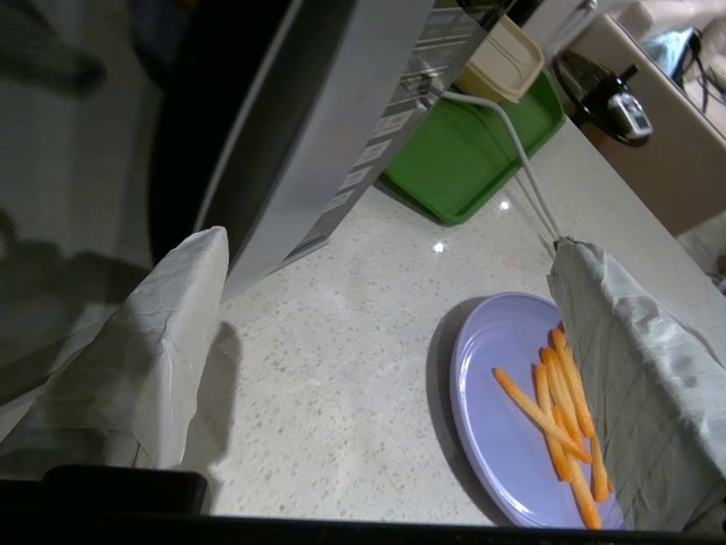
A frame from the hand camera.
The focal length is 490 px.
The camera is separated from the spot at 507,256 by 0.453 m.
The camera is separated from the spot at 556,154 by 0.568 m.
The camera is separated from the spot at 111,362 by 0.079 m.
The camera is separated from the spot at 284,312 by 0.319 m.
